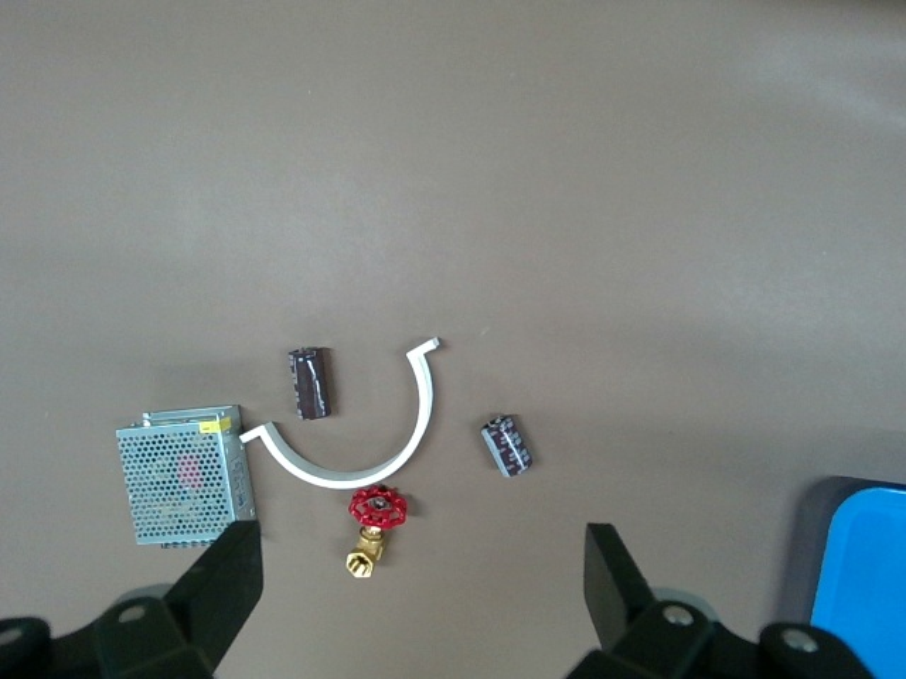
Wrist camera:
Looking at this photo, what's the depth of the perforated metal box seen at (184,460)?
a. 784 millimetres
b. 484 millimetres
b
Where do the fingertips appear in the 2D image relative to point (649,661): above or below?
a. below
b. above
b
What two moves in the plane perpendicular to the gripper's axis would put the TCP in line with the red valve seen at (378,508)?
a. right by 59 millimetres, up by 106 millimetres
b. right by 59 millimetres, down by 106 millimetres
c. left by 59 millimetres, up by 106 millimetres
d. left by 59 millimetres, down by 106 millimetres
d
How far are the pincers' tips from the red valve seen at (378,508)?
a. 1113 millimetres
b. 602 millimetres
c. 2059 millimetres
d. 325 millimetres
d
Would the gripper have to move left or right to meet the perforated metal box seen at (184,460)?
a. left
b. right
a
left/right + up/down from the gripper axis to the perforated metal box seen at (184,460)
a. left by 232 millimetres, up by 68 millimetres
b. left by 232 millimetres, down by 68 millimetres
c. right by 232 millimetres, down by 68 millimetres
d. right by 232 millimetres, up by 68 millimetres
b
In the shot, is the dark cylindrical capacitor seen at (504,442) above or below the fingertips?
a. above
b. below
a
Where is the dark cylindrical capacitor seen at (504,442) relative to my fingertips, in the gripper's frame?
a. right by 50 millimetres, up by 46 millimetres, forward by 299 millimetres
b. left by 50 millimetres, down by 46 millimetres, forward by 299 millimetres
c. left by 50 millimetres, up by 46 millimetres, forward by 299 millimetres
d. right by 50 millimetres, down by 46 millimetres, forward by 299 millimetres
d
